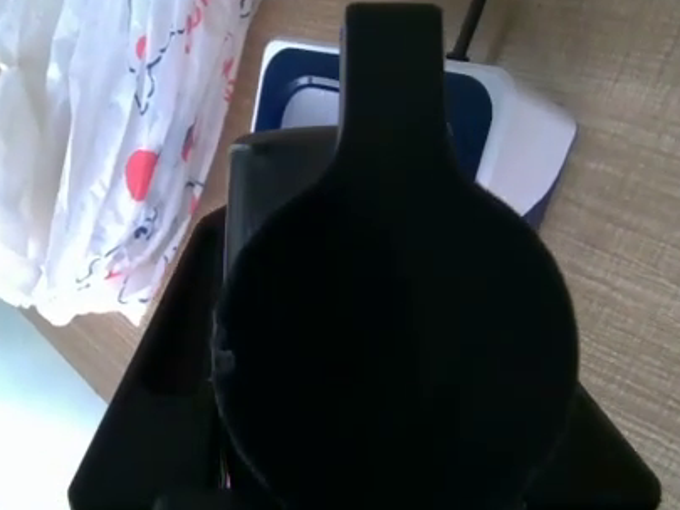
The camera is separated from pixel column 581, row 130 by 202 mm.
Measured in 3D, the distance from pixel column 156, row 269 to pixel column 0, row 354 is 2073 mm.
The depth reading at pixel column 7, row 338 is 1910 mm.
